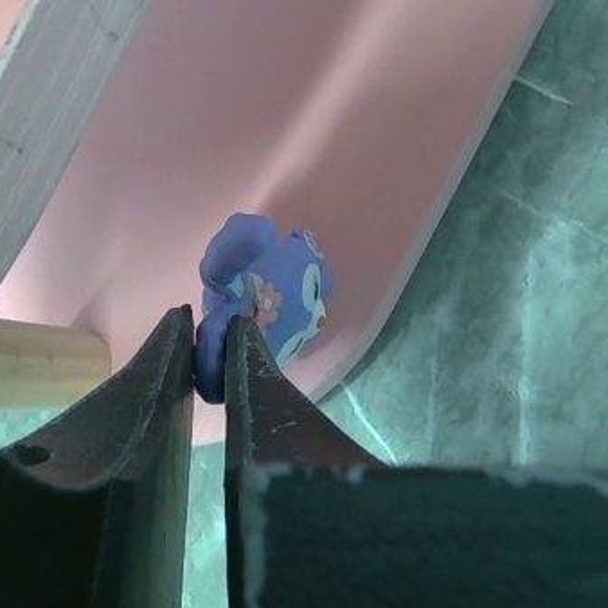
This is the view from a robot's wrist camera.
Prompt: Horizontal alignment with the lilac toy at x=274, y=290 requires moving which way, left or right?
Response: right

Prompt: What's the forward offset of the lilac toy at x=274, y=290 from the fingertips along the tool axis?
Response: 1.7cm

